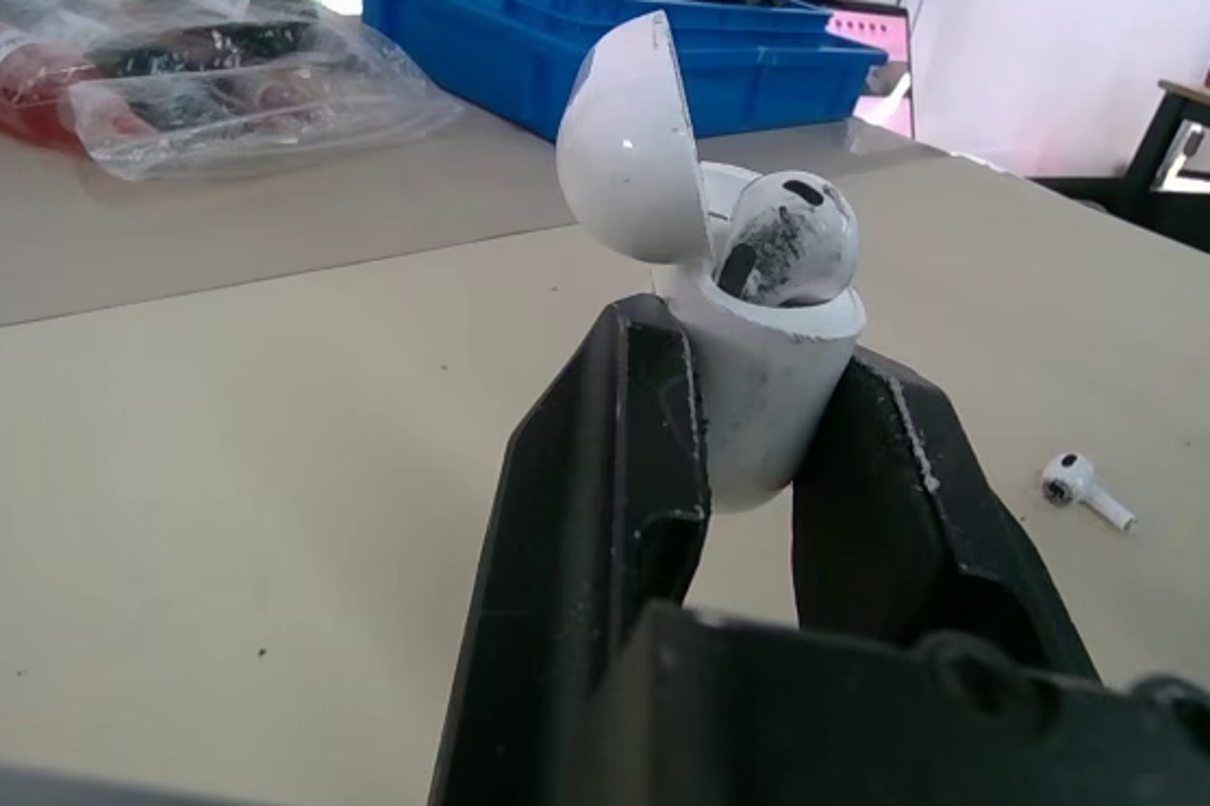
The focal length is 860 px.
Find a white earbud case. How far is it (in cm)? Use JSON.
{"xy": [765, 400], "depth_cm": 7.9}
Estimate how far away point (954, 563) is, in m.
0.06
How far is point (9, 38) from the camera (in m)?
0.35
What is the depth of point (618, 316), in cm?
7.9
